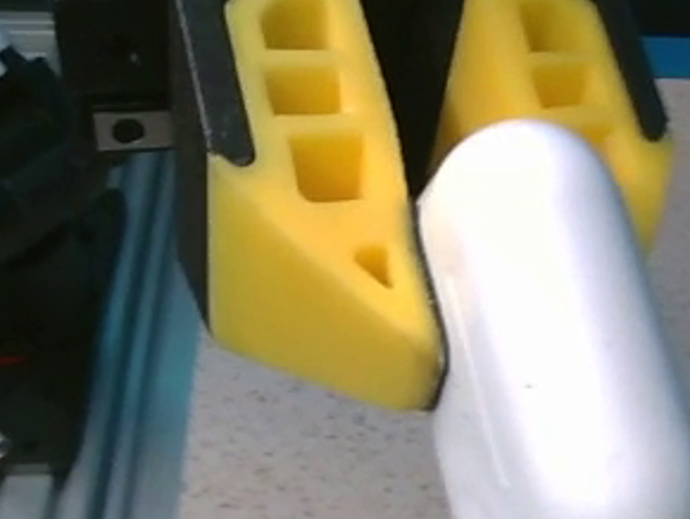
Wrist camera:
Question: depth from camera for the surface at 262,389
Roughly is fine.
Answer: The surface at 262,389 sits about 0.50m away.

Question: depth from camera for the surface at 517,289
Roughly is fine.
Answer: The surface at 517,289 sits about 0.10m away.

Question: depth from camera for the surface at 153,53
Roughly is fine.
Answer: The surface at 153,53 sits about 0.17m away.

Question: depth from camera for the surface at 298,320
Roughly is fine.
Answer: The surface at 298,320 sits about 0.13m away.

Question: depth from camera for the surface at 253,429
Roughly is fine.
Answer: The surface at 253,429 sits about 0.48m away.

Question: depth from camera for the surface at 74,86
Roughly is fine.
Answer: The surface at 74,86 sits about 0.17m away.

